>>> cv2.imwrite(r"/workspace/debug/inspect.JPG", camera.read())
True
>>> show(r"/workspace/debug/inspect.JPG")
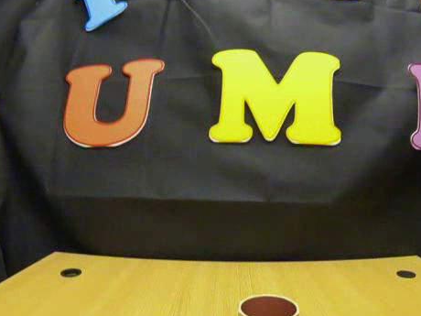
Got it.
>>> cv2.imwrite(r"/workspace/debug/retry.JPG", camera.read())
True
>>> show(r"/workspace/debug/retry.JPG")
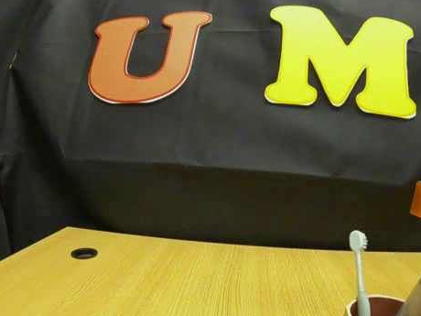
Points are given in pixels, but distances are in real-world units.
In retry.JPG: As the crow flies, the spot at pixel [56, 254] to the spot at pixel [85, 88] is 430 millimeters.
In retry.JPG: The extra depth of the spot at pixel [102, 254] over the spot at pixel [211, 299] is 131 millimeters.
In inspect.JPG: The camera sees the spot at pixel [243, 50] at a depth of 743 millimeters.
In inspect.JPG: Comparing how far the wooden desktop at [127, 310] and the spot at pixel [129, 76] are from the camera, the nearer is the wooden desktop at [127, 310].
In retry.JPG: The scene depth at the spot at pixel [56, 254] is 448 millimeters.
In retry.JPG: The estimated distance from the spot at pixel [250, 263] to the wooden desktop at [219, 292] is 119 millimeters.
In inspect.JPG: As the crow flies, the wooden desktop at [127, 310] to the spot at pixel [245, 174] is 433 millimeters.
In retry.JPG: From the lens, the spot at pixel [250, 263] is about 455 millimeters away.
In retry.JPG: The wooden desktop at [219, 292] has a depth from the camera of 350 millimeters.
